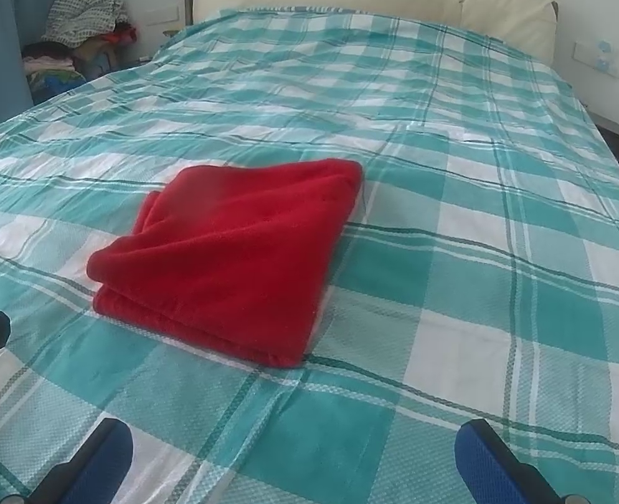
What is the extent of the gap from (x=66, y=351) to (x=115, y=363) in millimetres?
52

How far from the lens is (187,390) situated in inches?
8.89

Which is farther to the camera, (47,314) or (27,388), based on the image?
(47,314)

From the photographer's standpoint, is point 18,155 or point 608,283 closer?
point 608,283

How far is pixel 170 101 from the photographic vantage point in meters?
0.810

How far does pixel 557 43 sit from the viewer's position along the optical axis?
4.166 feet

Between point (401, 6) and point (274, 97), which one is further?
point (401, 6)

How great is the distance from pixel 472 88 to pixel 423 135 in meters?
0.575

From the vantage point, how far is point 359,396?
224 mm

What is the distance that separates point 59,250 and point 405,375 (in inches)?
14.38

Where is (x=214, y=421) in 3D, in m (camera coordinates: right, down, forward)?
(-0.057, 0.099, 0.207)

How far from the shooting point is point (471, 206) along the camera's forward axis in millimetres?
411

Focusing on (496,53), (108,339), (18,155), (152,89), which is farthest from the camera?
(496,53)

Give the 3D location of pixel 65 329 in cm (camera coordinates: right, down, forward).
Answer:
(-20.3, 5.8, 27.0)

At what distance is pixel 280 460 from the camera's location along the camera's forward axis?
7.36 inches

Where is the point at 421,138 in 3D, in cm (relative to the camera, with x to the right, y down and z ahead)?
(18.4, -19.2, 60.1)

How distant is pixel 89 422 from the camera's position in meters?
0.200

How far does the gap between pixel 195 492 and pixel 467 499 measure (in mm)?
150

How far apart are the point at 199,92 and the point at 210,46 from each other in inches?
25.28

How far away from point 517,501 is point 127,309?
28.1 cm

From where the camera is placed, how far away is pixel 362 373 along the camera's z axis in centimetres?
24.1

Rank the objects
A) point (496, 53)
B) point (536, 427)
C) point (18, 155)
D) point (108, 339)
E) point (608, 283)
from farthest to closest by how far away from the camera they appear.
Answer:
point (496, 53) > point (18, 155) > point (608, 283) > point (108, 339) > point (536, 427)

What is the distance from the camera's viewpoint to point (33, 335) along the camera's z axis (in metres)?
0.259
